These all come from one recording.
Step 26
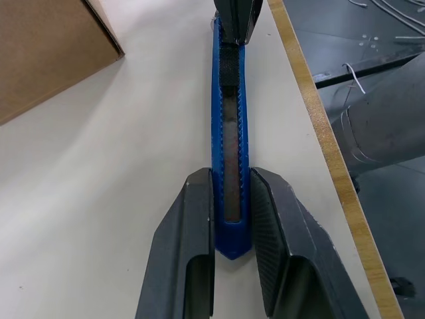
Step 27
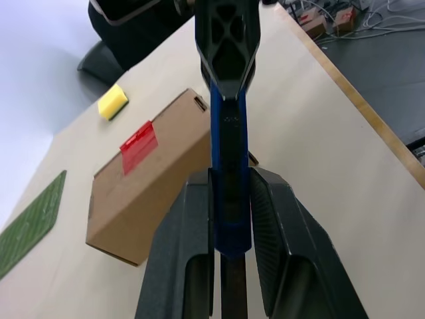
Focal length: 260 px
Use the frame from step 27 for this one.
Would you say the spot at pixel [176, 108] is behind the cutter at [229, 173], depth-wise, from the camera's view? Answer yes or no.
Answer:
Yes
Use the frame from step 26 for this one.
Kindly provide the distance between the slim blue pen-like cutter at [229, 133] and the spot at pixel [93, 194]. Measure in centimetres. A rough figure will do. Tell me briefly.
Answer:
roughly 7 cm
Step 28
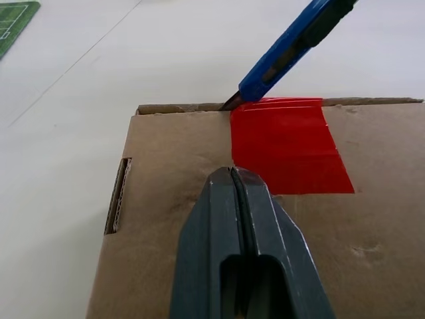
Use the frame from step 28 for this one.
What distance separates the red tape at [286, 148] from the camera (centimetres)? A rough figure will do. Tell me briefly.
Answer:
12 cm, roughly.
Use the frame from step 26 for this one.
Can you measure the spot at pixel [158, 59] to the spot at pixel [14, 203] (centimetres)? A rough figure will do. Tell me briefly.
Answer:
Looks like 10 cm.
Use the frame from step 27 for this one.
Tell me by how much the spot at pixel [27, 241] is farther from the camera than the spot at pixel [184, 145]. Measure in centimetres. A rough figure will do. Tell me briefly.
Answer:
By about 27 cm.
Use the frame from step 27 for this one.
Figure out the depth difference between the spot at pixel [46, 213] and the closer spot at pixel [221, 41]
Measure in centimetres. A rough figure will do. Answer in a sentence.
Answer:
The spot at pixel [46, 213] is 41 cm farther back.
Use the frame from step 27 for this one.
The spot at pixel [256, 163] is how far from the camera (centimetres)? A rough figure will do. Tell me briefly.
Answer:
Estimated at 23 cm.
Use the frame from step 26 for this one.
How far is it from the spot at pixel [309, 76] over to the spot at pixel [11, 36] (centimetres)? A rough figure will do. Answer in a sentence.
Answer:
I'd say 13 cm.
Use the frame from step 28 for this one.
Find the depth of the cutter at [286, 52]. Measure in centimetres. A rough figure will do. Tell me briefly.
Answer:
Somewhere near 11 cm.
